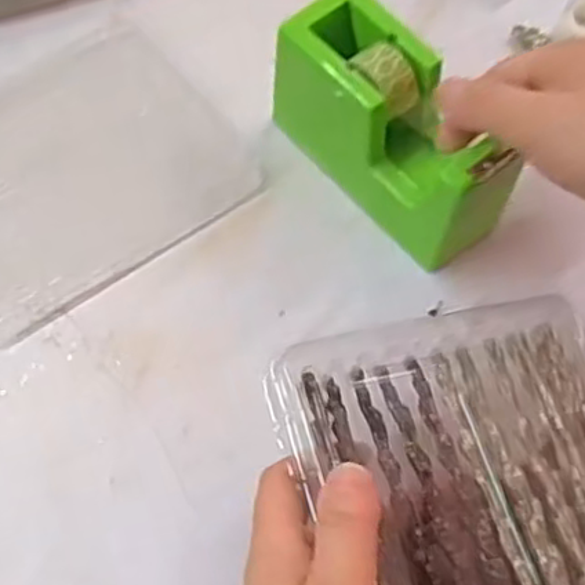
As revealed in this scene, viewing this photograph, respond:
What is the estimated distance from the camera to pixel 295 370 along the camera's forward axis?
351 mm

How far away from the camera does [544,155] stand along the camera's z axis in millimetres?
359

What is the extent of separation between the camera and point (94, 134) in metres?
0.470

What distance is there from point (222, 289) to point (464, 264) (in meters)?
0.126

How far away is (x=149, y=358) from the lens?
0.409 meters

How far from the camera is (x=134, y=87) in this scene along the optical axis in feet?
1.595

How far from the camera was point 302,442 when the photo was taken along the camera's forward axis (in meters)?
0.342

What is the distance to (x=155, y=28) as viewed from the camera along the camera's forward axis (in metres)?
0.506

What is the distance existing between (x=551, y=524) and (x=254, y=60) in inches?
11.78

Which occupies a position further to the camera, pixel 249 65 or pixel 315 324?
pixel 249 65

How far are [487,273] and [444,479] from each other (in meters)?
0.131

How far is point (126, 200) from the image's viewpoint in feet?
1.488

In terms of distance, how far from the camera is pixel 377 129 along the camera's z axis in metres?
0.414

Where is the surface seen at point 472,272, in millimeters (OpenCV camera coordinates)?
(91, -10, 449)

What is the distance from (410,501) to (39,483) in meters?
0.168

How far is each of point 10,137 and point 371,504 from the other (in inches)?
11.67

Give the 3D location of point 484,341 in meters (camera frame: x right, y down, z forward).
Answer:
(0.084, 0.023, 0.389)

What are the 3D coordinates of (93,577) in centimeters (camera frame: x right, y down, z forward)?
(-8.9, 12.7, 35.5)

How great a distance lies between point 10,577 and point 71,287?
0.150m
